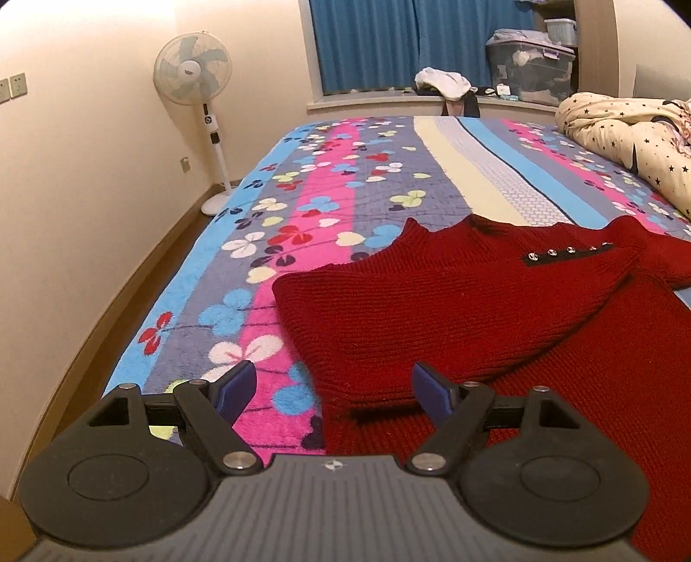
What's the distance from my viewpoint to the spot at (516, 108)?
1611 millimeters

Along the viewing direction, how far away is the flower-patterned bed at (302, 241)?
472 millimeters

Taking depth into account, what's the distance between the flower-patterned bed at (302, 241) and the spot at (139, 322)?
1021 millimeters

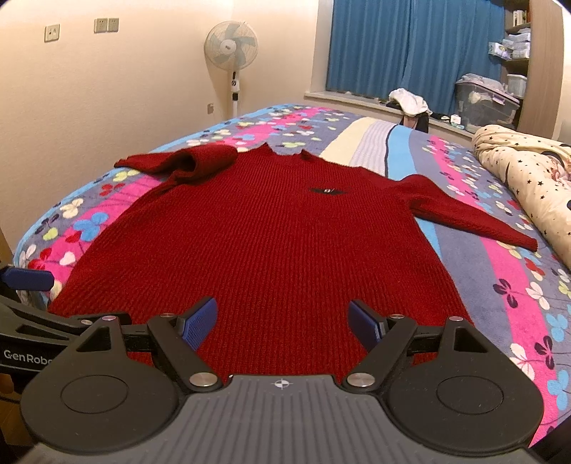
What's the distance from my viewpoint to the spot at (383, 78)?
2233 millimeters

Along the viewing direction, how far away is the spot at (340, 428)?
42 millimeters

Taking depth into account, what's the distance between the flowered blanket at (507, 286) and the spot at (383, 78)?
2635 millimeters

